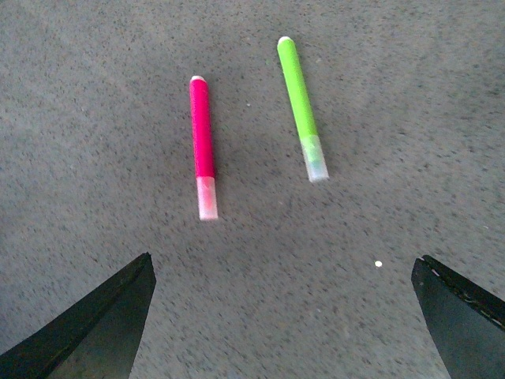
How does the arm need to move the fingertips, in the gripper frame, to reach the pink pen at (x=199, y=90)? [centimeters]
5.8 to the left, 0.8 up, 21.9 forward
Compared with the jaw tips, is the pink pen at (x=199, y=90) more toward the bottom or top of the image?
top
